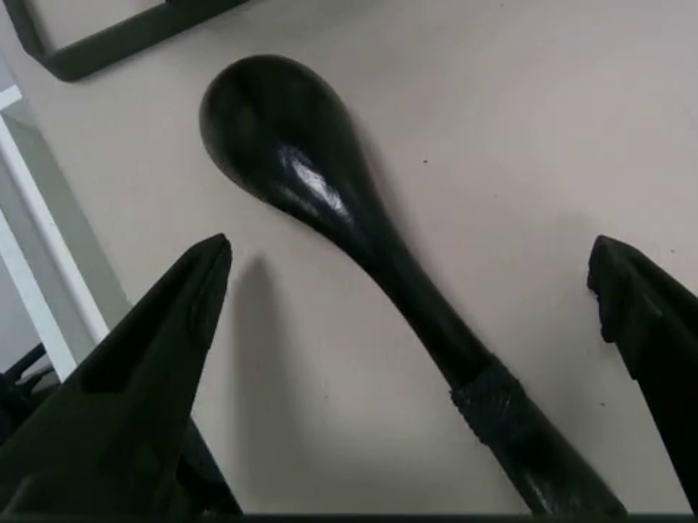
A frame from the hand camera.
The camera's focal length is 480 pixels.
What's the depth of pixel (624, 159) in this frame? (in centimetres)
12.7 centimetres
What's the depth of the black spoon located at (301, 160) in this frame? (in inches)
4.6 inches
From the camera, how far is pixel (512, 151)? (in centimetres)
13.2 centimetres
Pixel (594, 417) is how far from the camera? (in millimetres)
118 millimetres
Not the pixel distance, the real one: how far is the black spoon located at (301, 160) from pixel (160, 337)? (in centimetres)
5.4 centimetres
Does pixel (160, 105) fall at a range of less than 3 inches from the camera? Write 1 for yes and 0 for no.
0
